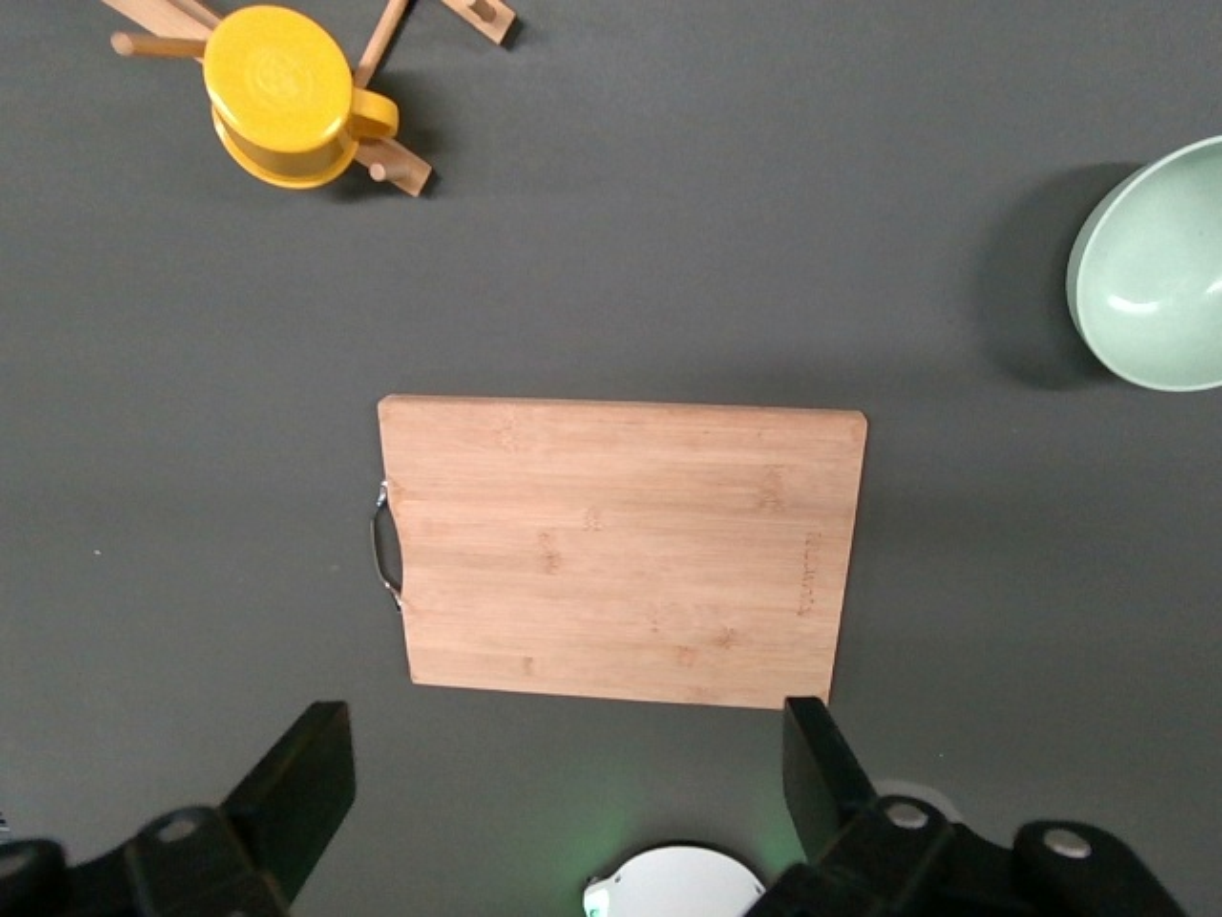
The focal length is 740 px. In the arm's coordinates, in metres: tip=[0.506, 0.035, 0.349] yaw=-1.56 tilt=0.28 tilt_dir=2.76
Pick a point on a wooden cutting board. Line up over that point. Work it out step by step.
Wooden cutting board: at (638, 553)
Where the gripper would land: (657, 379)
Gap right in the picture ≈ -0.013 m
Gap up in the picture ≈ -0.125 m
Picture right, in the arm's axes = (cos(yaw), sin(yaw)) = (cos(-1.56), sin(-1.56)) = (0.011, -1.000)
Picture up, in the arm's axes = (-sin(yaw), cos(yaw)) = (1.000, 0.011)
Move = gap right × picture right + gap up × picture up = -0.013 × (0.011, -1.000) + (-0.125) × (1.000, 0.011) = (-0.125, 0.012) m
New position = tip + move = (0.506, 0.035) + (-0.125, 0.012) = (0.381, 0.047) m
Length of the move = √((-0.125)² + 0.012²) = 0.126 m
Lined up to begin with (within 0.02 m)? 0.126 ≥ 0.02, so no
